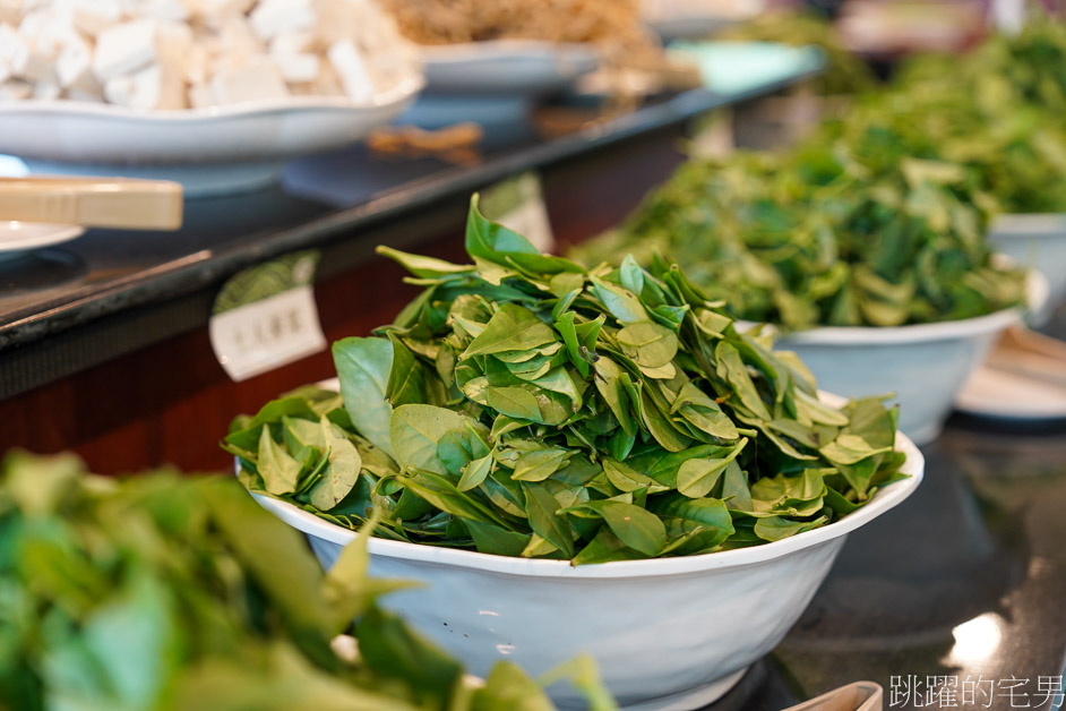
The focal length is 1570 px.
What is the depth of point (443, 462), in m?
0.705
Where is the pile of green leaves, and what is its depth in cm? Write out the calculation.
Pixel: (564, 419)
Edges: (241, 419), (892, 436)
Size in the image = sqrt((892 - 241)^2 + (436 - 419)^2) = 651 px
Real size: about 29.9 cm
Depth = focal length * real size / size in the image = 1570 * 29.9 / 651 = 72.1 cm
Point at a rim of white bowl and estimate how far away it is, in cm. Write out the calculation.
Pixel: (617, 567)
Edges: (277, 516), (922, 477)
Size in the image = sqrt((922 - 277)^2 + (516 - 477)^2) = 646 px
Real size: about 28.1 cm
Depth = focal length * real size / size in the image = 1570 * 28.1 / 646 = 68.3 cm
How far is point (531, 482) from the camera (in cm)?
69.7
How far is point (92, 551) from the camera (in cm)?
54.5
